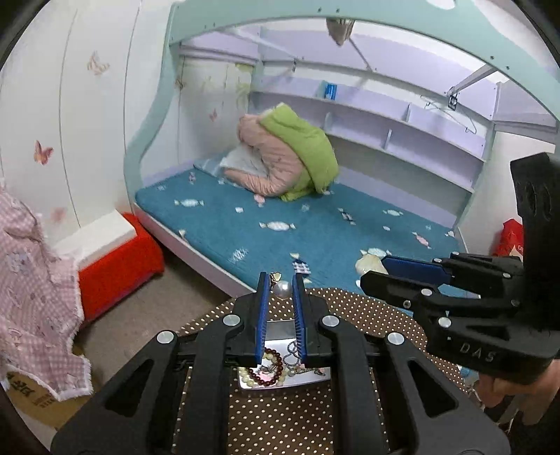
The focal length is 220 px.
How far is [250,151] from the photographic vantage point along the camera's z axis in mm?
1283

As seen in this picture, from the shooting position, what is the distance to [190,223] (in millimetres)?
972

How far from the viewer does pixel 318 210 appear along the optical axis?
48.77 inches

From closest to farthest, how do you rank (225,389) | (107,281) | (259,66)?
(225,389)
(107,281)
(259,66)

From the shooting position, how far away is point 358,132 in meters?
1.359

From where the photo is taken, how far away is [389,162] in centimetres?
136.0

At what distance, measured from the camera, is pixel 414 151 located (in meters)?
1.201

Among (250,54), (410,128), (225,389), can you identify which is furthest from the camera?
(250,54)

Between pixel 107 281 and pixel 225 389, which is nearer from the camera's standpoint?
pixel 225 389

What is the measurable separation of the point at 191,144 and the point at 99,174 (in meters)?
0.703

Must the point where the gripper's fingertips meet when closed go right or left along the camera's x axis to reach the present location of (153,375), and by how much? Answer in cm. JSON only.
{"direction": "left", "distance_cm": 4.1}

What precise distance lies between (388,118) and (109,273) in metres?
1.885

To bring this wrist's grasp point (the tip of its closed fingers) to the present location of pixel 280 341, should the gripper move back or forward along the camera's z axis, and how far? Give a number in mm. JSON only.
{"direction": "forward", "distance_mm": 171}

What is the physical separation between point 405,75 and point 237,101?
132.1 cm

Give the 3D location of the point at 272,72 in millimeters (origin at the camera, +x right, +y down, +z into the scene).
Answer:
(-65, -1293, 1490)

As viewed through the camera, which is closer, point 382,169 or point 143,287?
point 143,287

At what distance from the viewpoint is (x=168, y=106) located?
3.430 ft

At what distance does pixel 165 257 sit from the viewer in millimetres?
1290

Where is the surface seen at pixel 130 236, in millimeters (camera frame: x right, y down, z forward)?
(-764, 56, 900)

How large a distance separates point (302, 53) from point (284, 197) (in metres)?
1.190

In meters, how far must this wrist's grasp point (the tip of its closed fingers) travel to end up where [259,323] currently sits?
0.050

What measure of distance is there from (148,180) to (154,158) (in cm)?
15.1

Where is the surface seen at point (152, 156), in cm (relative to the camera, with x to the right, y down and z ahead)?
(-80.3, -43.4, 113.4)

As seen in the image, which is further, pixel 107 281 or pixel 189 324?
pixel 107 281

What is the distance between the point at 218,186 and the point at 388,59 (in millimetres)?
1480

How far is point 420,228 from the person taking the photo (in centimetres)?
123.3

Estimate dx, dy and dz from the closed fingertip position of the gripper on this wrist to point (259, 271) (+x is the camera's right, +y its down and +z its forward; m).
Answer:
(-0.076, 0.138, 0.668)
